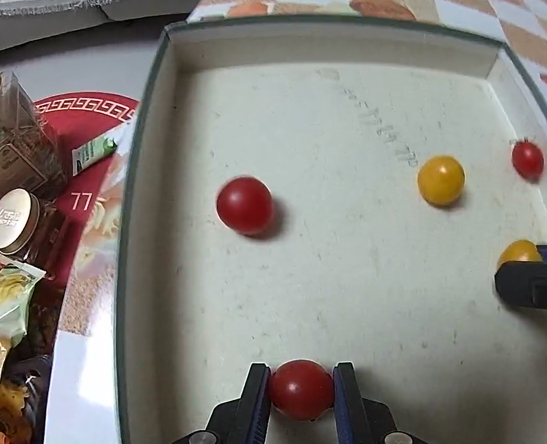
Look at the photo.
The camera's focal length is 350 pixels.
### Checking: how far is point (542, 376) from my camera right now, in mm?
Approximately 116 mm

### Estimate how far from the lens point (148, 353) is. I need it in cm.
Approximately 11.7 cm

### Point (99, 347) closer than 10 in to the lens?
Yep

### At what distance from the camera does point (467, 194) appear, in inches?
Approximately 6.1 in

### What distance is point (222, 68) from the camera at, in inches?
Approximately 7.8 in

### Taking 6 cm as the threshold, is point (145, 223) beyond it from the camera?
Yep

